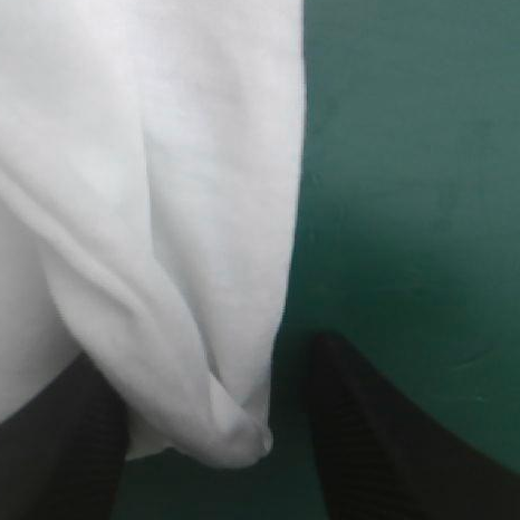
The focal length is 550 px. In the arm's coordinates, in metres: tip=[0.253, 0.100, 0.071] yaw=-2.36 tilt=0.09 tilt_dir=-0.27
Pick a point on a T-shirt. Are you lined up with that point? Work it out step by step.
T-shirt: pixel (84, 153)
Where the gripper would land: (221, 371)
Error right in the image ≈ -0.025 m
Error up in the image ≈ 0.050 m
Image right, in the arm's axes = (cos(yaw), sin(yaw)) = (cos(-2.36), sin(-2.36)) = (-0.710, -0.704)
Image up, in the arm's axes = (-sin(yaw), cos(yaw)) = (0.704, -0.710)
Move = error right × image right + error up × image up = -0.025 × (-0.710, -0.704) + 0.050 × (0.704, -0.710) = (0.053, -0.018) m
New position = tip + move = (0.253, 0.100) + (0.053, -0.018) = (0.306, 0.082) m
Distance to move = √(0.053² + (-0.018)²) = 0.056 m
Lined up (within 0.02 m)? 0.056 ≥ 0.02, so no
